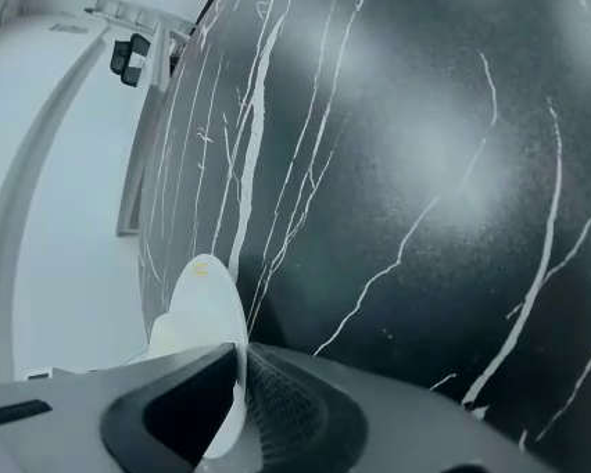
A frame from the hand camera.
the spot at [283, 293] camera depth = 12 cm
the spot at [150, 82] camera depth = 43 cm
the spot at [72, 332] camera depth = 60 cm
the spot at [376, 359] camera depth = 8 cm
the spot at [354, 340] camera depth = 9 cm
the spot at [171, 192] camera depth = 28 cm
depth reading for the spot at [74, 236] = 77 cm
Euclidean the spot at [171, 192]–the spot at [150, 82] = 47 cm
